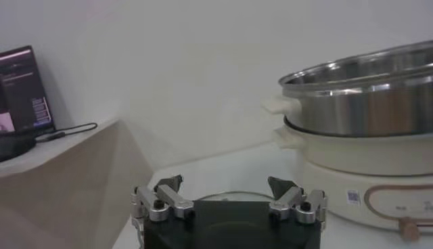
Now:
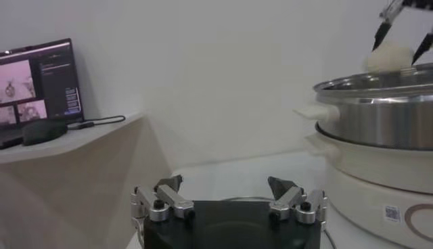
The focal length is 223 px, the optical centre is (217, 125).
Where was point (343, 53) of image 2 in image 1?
[309, 43]
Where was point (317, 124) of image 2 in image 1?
[285, 118]
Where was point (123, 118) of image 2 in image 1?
[95, 125]
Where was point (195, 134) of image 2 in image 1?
[173, 134]
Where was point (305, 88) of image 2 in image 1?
[276, 80]
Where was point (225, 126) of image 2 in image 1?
[202, 123]
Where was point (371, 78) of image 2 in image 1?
[334, 68]
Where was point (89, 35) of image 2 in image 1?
[51, 41]
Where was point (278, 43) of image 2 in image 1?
[246, 37]
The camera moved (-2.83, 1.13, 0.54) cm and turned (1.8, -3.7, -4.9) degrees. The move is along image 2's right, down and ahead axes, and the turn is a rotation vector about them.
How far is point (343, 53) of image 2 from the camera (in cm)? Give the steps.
In image 1: (309, 43)
Lens distortion: small
Without the rotation = (309, 43) rotated by (-1.8, 3.7, 4.9) degrees = (332, 57)
Disparity in x = 332 − 343 = -11 px
Pixels from centre = 332 − 217 = 115 px
Depth = (focal length × move right − pixels from centre × move ahead) / disparity = (223 × (-2.83) − 115 × 0.54) / (-11) = (-631.09 − 62.1) / (-11) = -693.19 / (-11) = 63.0 cm
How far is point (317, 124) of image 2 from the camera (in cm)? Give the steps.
In image 1: (285, 118)
Lens distortion: small
Without the rotation = (285, 118) rotated by (-1.8, 3.7, 4.9) degrees = (301, 132)
Disparity in x = 301 − 317 = -16 px
Pixels from centre = 301 − 217 = 84 px
Depth = (focal length × move right − pixels from centre × move ahead) / disparity = (223 × (-2.83) − 84 × 0.54) / (-16) = (-631.09 − 45.36) / (-16) = -676.45 / (-16) = 42.3 cm
